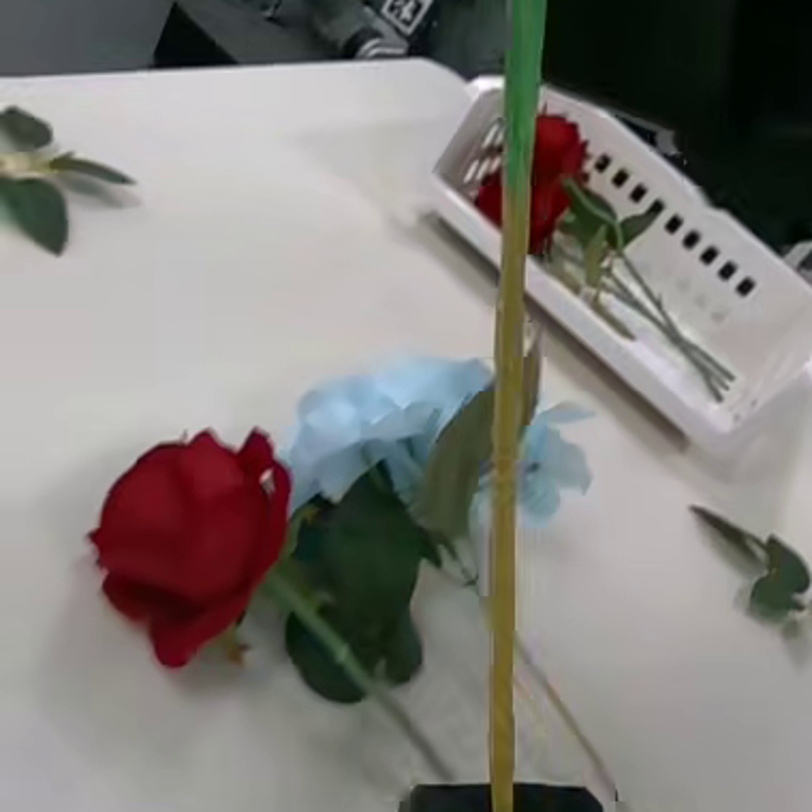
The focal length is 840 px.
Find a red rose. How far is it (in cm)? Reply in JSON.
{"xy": [186, 545], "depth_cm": 30.1}
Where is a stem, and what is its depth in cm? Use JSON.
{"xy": [276, 584], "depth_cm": 34.5}
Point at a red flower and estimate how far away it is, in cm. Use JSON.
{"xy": [556, 146], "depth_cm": 68.8}
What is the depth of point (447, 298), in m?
0.656
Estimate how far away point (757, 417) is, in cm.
67.4
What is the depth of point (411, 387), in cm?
38.2
